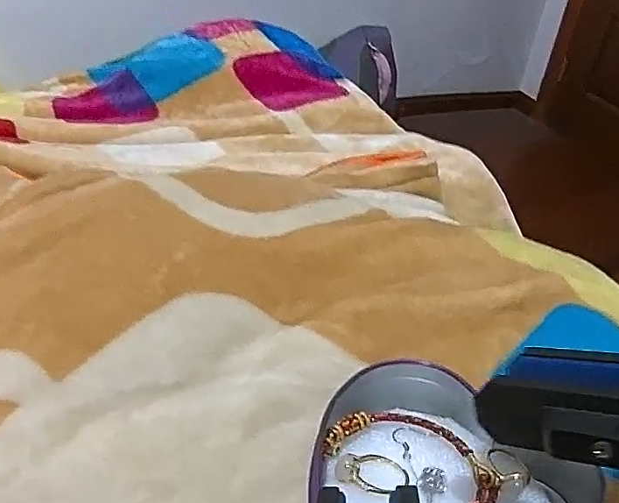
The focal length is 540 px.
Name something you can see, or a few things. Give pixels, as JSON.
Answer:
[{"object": "gold ring", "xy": [365, 472]}]

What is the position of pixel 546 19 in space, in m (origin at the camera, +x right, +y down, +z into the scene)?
(0.880, -0.961, 1.847)

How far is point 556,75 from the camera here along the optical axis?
6.235ft

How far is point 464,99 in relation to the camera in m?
1.97

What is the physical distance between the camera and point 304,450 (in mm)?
196

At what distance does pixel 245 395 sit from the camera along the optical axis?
0.21m

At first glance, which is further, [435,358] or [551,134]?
[551,134]

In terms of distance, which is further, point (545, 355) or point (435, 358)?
point (435, 358)

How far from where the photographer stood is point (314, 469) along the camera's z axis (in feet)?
0.52

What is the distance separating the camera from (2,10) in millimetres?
1004

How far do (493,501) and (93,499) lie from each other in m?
0.14

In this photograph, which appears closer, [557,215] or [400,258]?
[400,258]

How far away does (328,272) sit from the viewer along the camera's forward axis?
0.28m

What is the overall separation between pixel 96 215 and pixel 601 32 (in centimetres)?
197.0

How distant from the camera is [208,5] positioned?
1282mm

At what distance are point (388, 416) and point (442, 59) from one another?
71.74 inches

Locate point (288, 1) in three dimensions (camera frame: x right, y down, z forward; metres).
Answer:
(-0.073, -0.700, 1.386)

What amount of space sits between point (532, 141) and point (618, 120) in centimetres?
33.8
